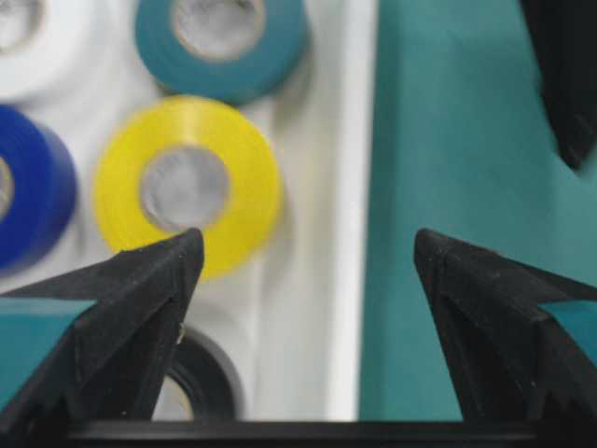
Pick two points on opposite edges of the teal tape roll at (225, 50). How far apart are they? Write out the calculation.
Real span ≈ 6.5 cm
Edges: (139, 51), (301, 51)
Span in pixels = 301 − 139 = 162 px
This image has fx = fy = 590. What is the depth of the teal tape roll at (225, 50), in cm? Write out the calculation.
Depth = focal length × real span / span in pixels = 590 × 6.5 / 162 = 23.7 cm
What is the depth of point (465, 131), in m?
0.242
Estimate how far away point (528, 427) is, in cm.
8.4
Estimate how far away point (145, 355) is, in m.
0.135
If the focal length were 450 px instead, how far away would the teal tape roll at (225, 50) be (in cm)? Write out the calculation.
Depth = focal length × real span / span in pixels = 450 × 6.5 / 162 = 18.1 cm
